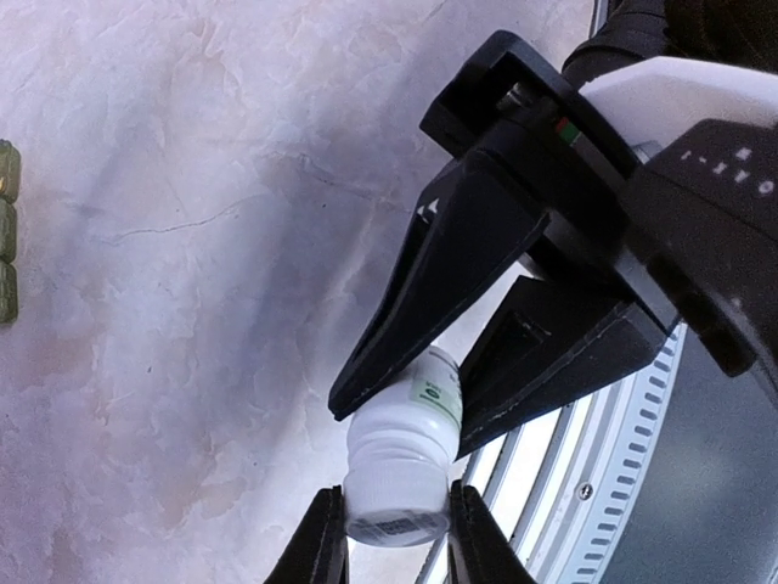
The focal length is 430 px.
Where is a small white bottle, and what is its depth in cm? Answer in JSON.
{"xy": [404, 432], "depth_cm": 9.4}
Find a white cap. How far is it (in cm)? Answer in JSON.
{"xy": [395, 498], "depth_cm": 8.0}
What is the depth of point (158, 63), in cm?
18.3
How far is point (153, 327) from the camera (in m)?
0.175
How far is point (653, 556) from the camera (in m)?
0.229
